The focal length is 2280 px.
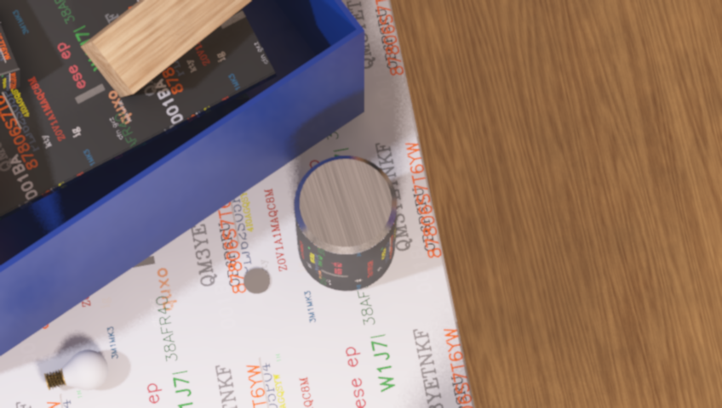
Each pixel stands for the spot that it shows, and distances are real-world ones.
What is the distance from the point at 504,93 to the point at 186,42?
1.008 m

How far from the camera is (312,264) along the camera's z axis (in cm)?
168.1

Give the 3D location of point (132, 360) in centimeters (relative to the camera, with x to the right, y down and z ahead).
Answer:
(-17.1, 11.7, 170.6)

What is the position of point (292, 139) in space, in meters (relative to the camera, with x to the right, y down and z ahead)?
(-0.051, -0.048, 1.710)

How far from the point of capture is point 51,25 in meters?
1.667

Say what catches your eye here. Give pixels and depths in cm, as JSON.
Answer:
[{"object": "coin", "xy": [256, 280], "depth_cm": 172.2}, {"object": "can", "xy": [346, 223], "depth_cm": 162.3}]

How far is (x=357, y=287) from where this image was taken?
1711 millimetres

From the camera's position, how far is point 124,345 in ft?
5.609

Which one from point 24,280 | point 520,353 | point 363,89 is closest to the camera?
point 24,280

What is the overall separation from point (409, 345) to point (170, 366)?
0.179m

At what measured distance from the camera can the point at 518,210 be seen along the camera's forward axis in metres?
2.540

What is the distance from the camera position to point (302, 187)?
64.22 inches

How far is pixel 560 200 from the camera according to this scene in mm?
2544

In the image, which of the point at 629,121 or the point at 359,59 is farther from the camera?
the point at 629,121

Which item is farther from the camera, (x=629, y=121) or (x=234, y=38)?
(x=629, y=121)

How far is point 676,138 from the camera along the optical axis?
256.5 cm

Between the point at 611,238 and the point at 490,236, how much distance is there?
134mm

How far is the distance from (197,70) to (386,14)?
0.201m
